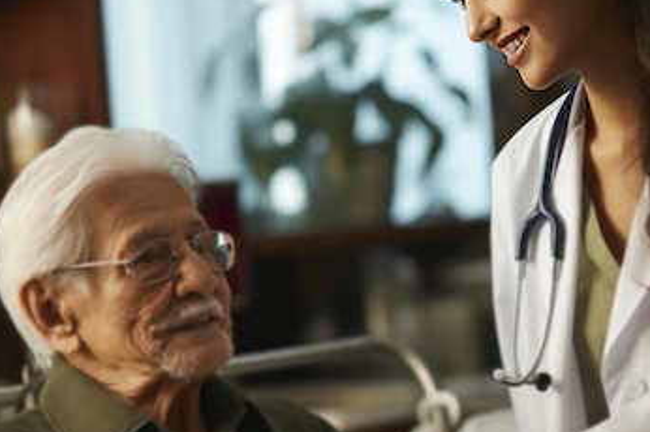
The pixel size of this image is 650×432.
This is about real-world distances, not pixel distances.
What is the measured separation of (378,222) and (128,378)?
6.41 ft

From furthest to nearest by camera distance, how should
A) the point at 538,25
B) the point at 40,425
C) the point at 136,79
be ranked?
1. the point at 136,79
2. the point at 40,425
3. the point at 538,25

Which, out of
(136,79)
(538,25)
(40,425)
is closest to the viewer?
(538,25)

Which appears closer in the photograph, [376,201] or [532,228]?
[532,228]

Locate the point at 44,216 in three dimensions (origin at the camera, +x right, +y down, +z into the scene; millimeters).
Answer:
(-333, 1, 2032)

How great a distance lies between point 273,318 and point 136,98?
0.60 meters

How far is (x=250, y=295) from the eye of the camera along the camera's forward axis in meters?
3.90

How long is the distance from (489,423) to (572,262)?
3.22ft

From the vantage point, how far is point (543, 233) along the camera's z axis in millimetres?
1870

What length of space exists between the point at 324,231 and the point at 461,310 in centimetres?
50

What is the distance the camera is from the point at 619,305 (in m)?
1.72

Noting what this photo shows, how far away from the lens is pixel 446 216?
13.3 feet

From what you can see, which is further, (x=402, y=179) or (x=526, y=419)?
(x=402, y=179)

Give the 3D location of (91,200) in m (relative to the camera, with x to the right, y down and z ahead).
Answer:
(-0.28, -0.02, 2.04)

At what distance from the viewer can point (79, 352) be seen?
81.5 inches

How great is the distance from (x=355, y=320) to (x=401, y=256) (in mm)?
192

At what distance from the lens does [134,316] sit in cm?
202

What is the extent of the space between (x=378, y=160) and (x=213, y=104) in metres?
0.41

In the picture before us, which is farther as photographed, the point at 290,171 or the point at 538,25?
the point at 290,171

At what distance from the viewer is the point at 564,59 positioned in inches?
66.6

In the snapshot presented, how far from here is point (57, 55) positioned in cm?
309

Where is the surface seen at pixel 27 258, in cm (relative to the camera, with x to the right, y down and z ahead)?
(-35, 5, 205)

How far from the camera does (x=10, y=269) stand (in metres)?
2.07
